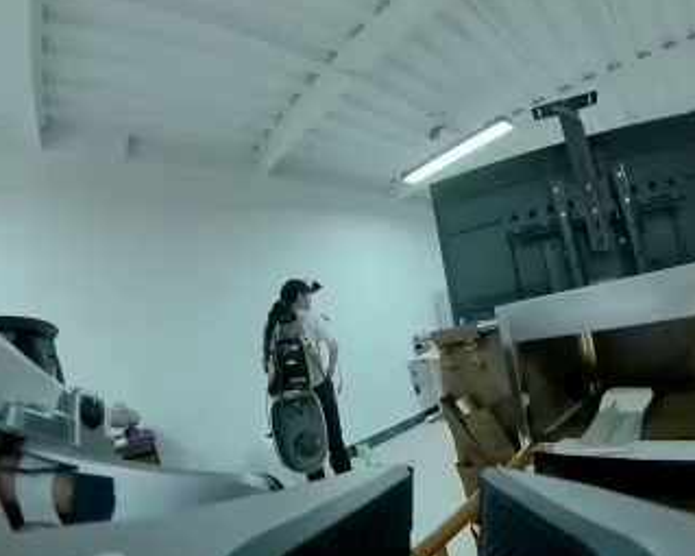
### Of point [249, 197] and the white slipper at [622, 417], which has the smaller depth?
The white slipper at [622, 417]

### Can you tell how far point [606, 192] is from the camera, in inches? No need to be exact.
33 inches

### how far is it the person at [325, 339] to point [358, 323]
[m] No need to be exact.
1.03 meters

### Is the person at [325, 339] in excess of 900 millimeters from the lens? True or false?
True

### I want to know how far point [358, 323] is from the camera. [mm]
3038 millimeters

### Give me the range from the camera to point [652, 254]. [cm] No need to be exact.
77 centimeters

